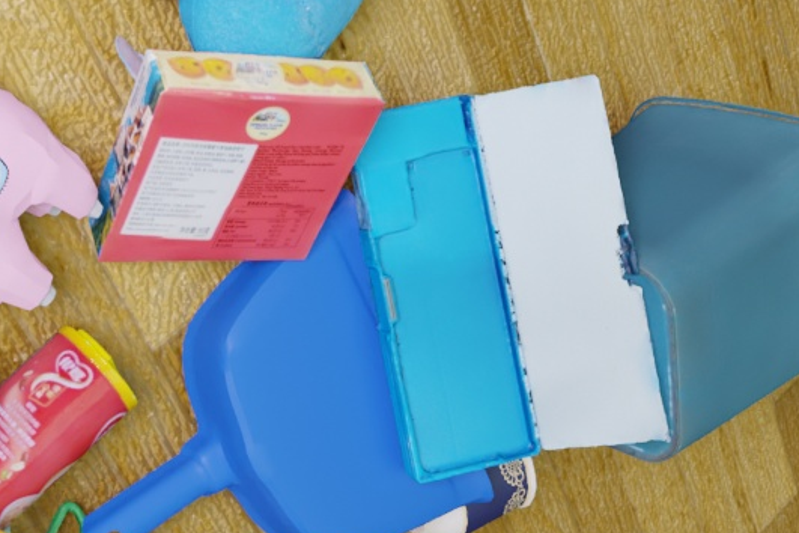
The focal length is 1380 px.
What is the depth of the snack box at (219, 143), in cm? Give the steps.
Opposite edges: (111, 151), (362, 151)
Real size ≈ 15.1 cm
Size in pixels = 362 - 111 = 251 px
Depth = focal length * real size / size in pixels = 1380 * 15.1 / 251 = 83.0 cm
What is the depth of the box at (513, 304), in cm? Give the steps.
Opposite edges: (469, 96), (536, 454)
Real size ≈ 23.9 cm
Size in pixels = sqrt((536 - 469)^2 + (454 - 96)^2) = 364 px
Depth = focal length * real size / size in pixels = 1380 * 23.9 / 364 = 90.6 cm
